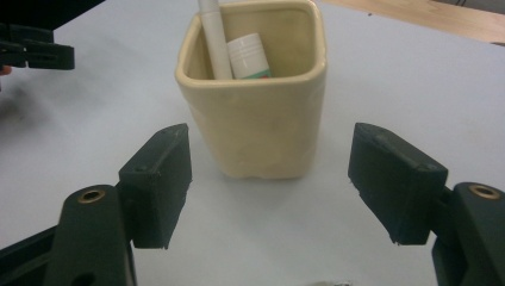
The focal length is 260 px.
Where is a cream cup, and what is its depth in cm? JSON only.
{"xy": [262, 130], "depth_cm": 15.6}
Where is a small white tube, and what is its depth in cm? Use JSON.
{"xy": [250, 55], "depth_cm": 17.8}
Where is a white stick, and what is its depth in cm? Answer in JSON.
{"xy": [214, 41], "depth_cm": 16.7}
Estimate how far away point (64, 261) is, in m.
0.050
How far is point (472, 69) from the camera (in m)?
0.262
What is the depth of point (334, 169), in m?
0.217
